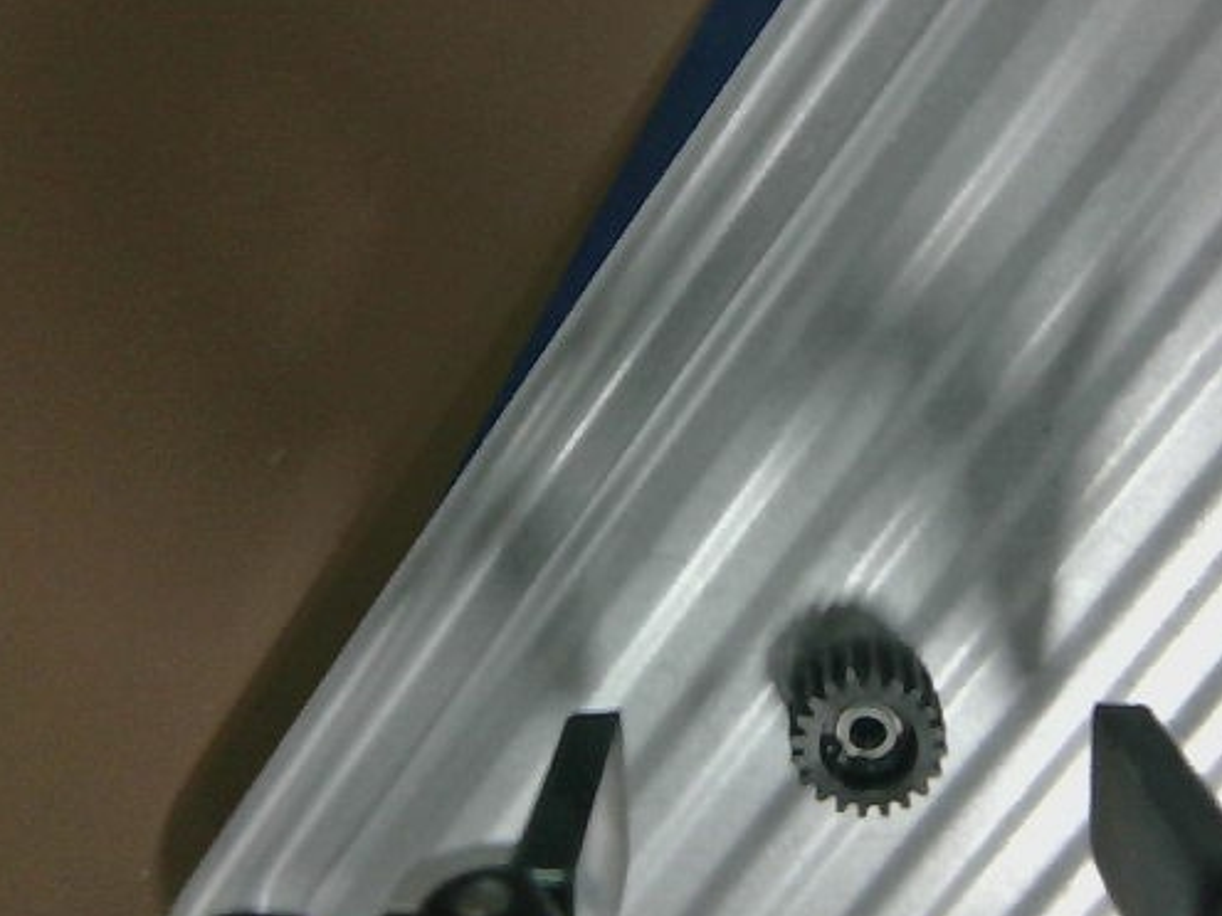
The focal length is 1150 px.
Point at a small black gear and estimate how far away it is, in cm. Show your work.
Location: (867, 727)
Endpoints: (854, 621), (875, 805)
Span in the image = √((875 − 854)² + (805 − 621)²) = 185 px
Actual span ≈ 2.5 cm
Distance = focal length × actual span ÷ span in the image = 1150 × 2.5 ÷ 185 = 15.5 cm
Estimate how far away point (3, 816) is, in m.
0.17
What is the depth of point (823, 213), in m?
0.15
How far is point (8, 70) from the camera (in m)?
0.15
